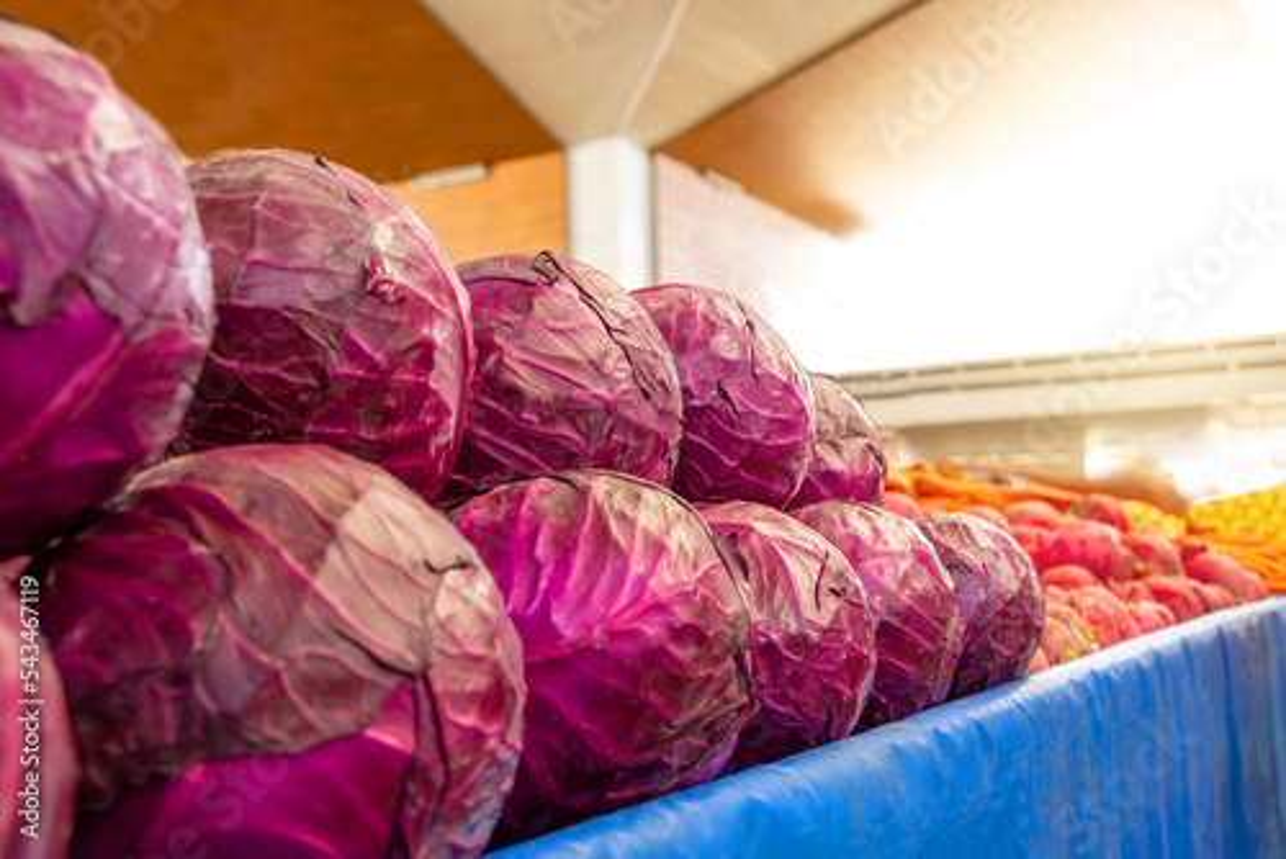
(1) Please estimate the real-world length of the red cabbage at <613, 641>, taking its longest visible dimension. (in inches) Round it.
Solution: ~7 inches
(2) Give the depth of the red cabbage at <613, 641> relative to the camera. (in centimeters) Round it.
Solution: ~88 centimeters
